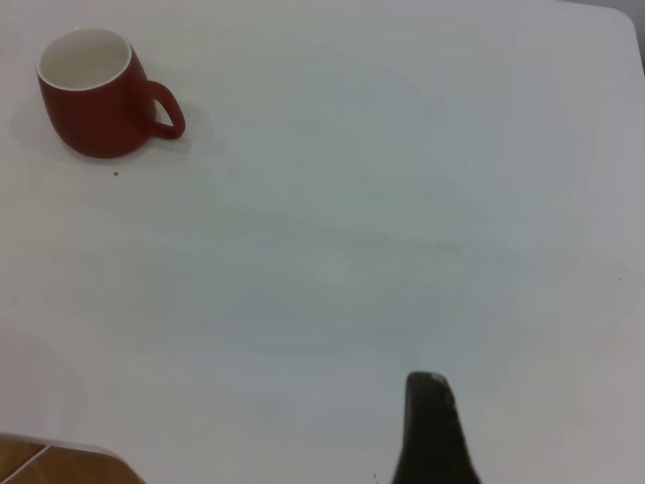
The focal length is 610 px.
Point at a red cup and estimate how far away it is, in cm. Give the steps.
Position in the image: (91, 112)
Endpoints: (46, 110), (146, 78)
Span in the image = √((146 − 46)² + (110 − 78)²) = 105 px
Real span ≈ 9.0 cm
Depth = focal length × real span ÷ span in the image = 610 × 9.0 ÷ 105 = 52.3 cm
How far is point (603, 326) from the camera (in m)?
0.506
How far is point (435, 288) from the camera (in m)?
0.520
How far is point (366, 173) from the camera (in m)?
0.583
